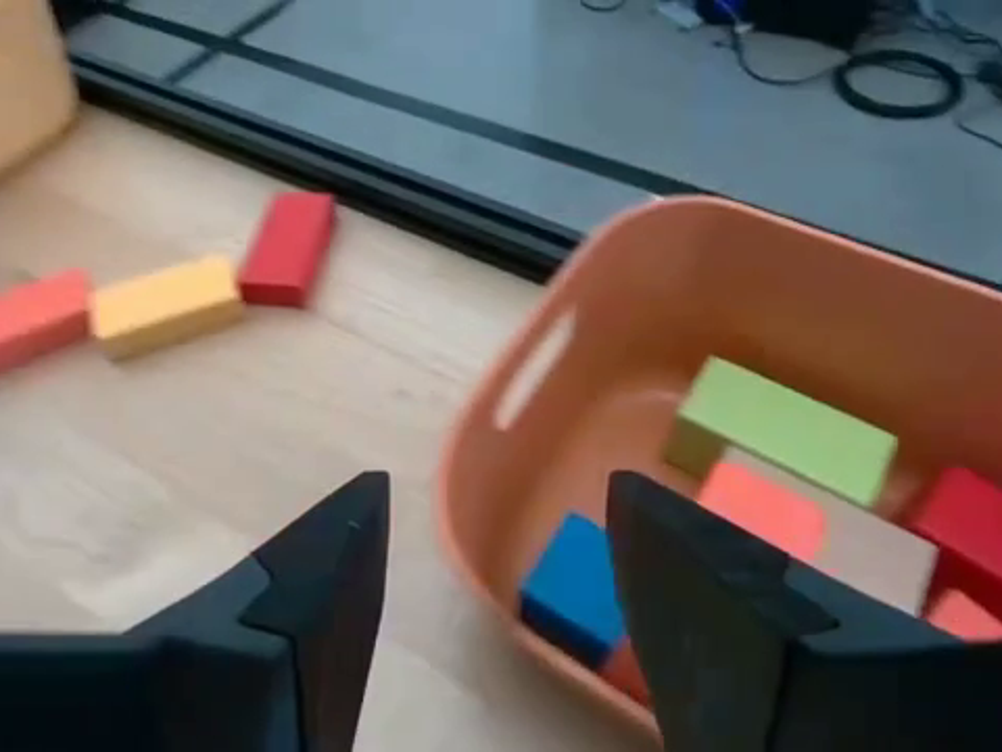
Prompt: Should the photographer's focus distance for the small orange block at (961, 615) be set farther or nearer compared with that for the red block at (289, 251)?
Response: nearer

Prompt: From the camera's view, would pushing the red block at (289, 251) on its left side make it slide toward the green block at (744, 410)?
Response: yes

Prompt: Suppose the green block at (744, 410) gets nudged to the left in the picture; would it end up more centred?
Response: yes

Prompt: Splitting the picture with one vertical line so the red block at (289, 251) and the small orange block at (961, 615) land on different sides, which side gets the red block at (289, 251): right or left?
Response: left

